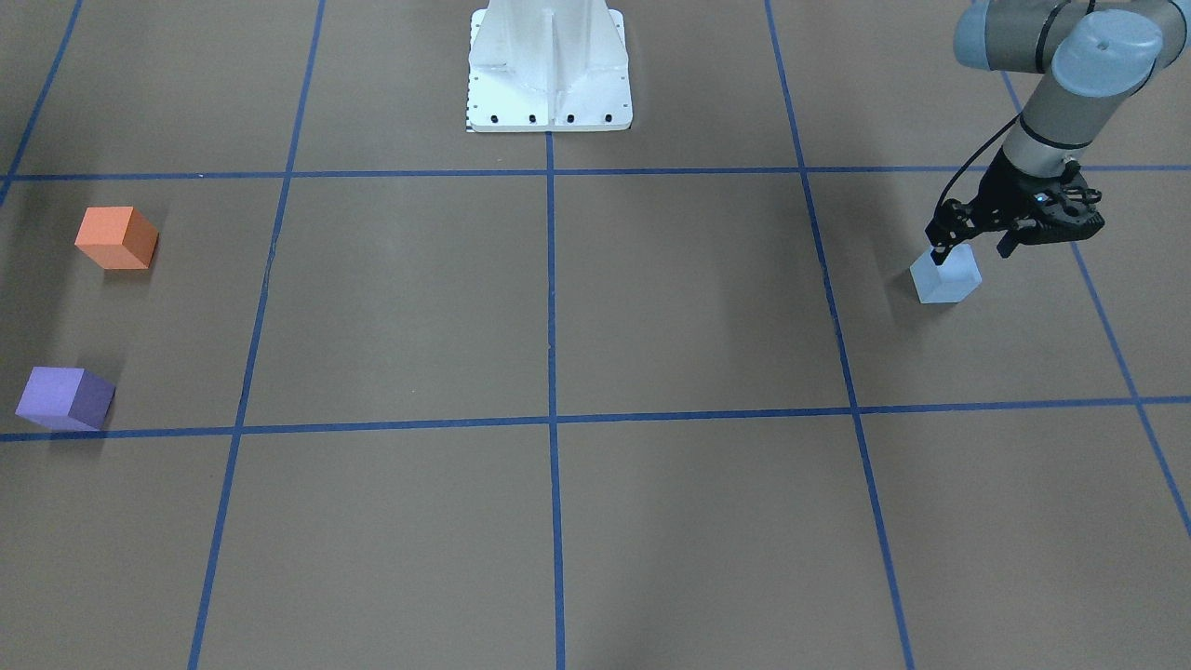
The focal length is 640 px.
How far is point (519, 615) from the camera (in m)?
0.74
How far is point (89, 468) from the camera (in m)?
0.78
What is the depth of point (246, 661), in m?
0.70
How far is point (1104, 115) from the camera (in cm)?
62.8
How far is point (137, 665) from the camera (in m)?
0.70
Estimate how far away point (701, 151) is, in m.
1.02
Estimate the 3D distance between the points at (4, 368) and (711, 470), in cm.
91.3
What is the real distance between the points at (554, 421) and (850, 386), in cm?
40.7
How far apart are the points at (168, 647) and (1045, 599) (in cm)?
100.9
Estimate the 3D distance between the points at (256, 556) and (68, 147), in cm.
70.9
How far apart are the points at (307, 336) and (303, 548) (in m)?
0.28
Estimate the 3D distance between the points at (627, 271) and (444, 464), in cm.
37.1
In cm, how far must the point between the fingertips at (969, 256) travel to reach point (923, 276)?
6.6
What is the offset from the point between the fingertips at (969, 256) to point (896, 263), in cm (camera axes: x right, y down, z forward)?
-4.9, -0.2, 10.3
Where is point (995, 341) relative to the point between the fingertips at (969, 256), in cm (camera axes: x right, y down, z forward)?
7.1, 11.3, 5.9
